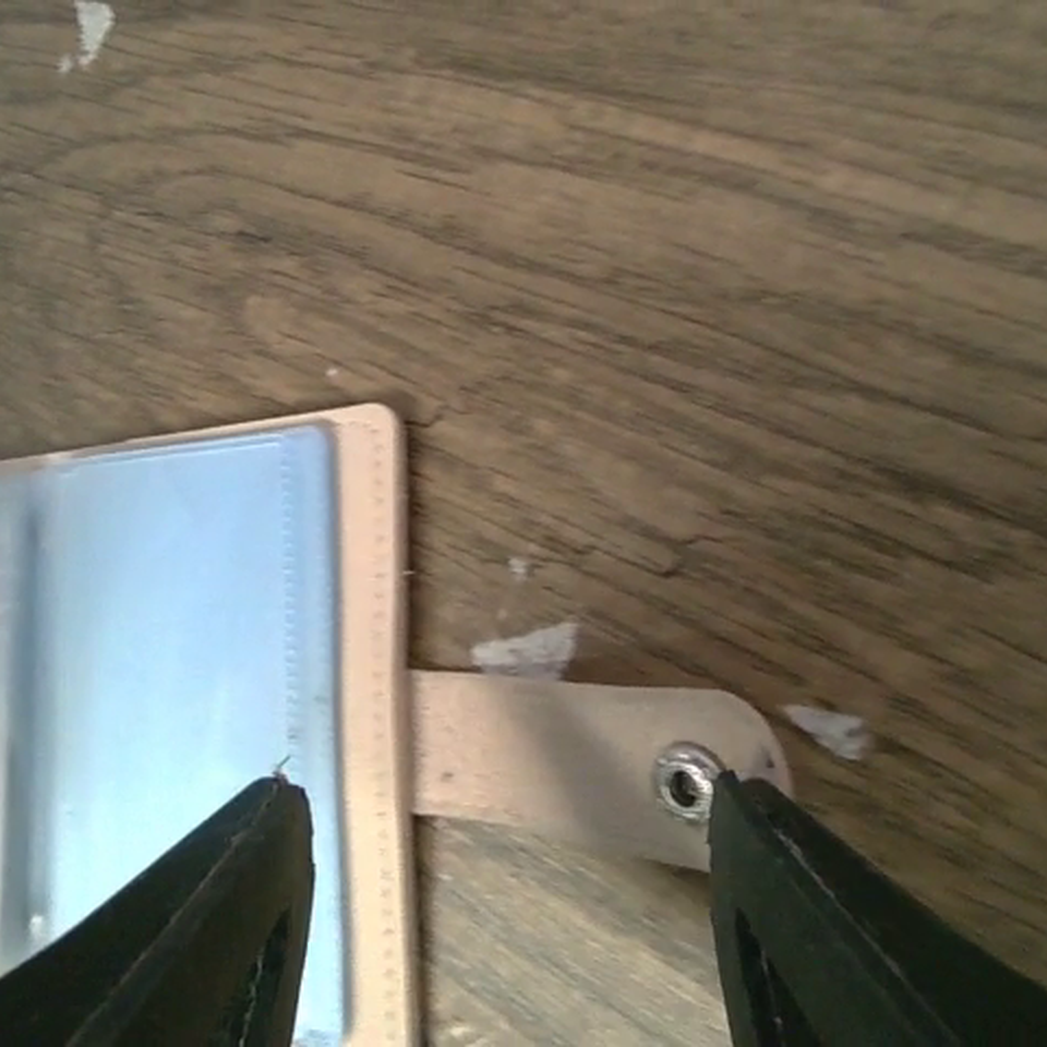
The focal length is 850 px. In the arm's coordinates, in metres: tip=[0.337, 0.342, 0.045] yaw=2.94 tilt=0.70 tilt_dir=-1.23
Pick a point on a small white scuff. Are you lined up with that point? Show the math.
Small white scuff: pixel (539, 655)
Where the gripper would land, going straight down: (587, 792)
Gap right in the image ~ -0.006 m
Gap up in the image ~ 0.019 m
Image right, in the arm's axes = (cos(yaw), sin(yaw)) = (cos(2.94), sin(2.94)) = (-0.980, 0.200)
Image up, in the arm's axes = (-sin(yaw), cos(yaw)) = (-0.200, -0.980)
Move = gap right * image right + gap up * image up = -0.006 * (-0.980, 0.200) + 0.019 * (-0.200, -0.980) = (0.002, -0.020) m
New position = tip + move = (0.337, 0.342) + (0.002, -0.020) = (0.339, 0.322) m
Distance to move = sqrt(0.002**2 + (-0.020)**2) = 0.02010 m
Lined up (within 0.02 m)? 0.02010 >= 0.02, so no
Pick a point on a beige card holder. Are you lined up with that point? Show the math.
Beige card holder: pixel (603, 768)
Where the gripper would land, going straight down: (587, 792)
Gap right in the image ~ 0.003 m
Gap up in the image ~ 0.003 m
Image right, in the arm's axes = (cos(yaw), sin(yaw)) = (cos(2.94), sin(2.94)) = (-0.980, 0.200)
Image up, in the arm's axes = (-sin(yaw), cos(yaw)) = (-0.200, -0.980)
Move = gap right * image right + gap up * image up = 0.003 * (-0.980, 0.200) + 0.003 * (-0.200, -0.980) = (-0.004, -0.002) m
New position = tip + move = (0.337, 0.342) + (-0.004, -0.002) = (0.333, 0.340) m
Distance to move = sqrt((-0.004)**2 + (-0.002)**2) = 0.004 m
Lined up (within 0.02 m)? 0.004 < 0.02, so yes
